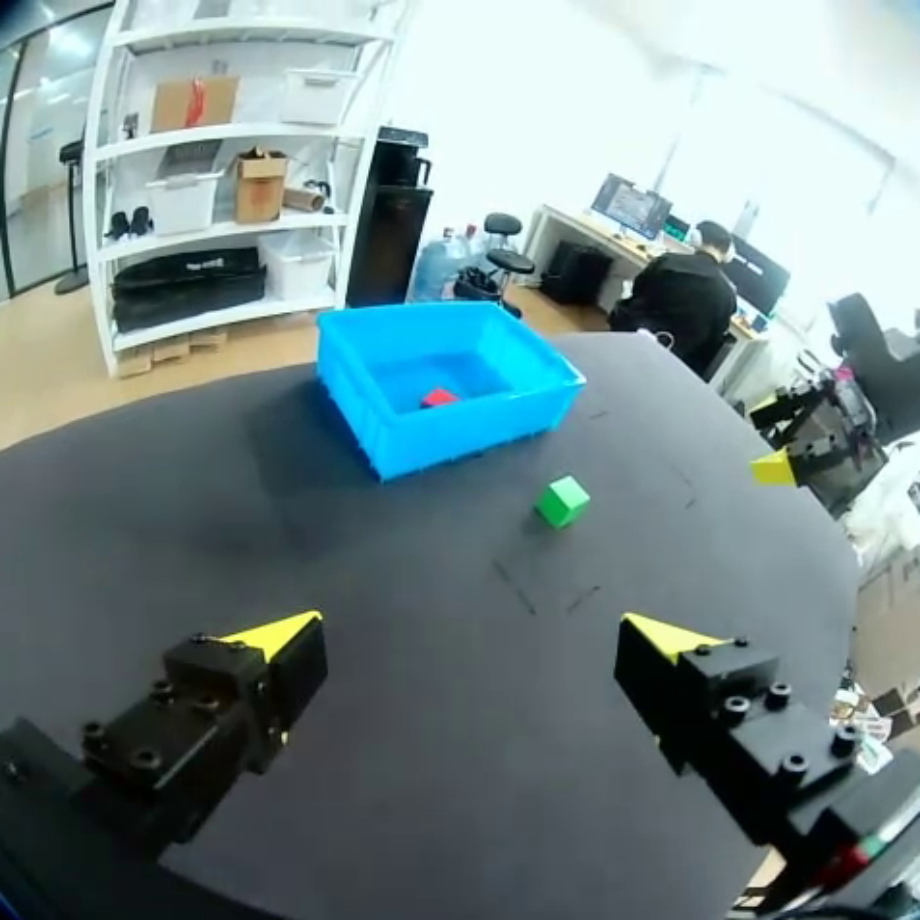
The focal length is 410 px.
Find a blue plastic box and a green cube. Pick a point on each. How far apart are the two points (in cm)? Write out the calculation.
Blue plastic box: at (384, 355), depth ≈ 42.1 cm
Green cube: at (564, 500), depth ≈ 33.2 cm
Gap in the image plane ≈ 22.7 cm
Depth gap = 42.1 − 33.2 = 8.9 cm
Total distance = √(gap in the image plane² + depth gap²) = √(22.7² + 8.9²) = 24.4 cm
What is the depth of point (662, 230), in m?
2.372
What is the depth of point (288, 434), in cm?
33.6
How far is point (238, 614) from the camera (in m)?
0.220
